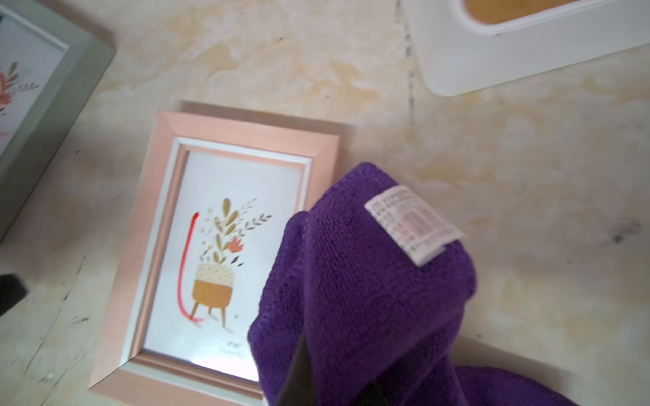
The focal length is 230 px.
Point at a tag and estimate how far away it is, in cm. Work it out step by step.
Pixel: (413, 225)
Edge pixels: (386, 190), (442, 252)
Size in the image = √((442 - 386)² + (252 - 190)²) = 84 px
Actual size ≈ 2.6 cm
Distance = focal length · actual size / size in the image = 230 · 2.6 / 84 = 7.1 cm
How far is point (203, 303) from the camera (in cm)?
17.4
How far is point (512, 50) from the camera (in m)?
0.14
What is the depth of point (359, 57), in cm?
19.4
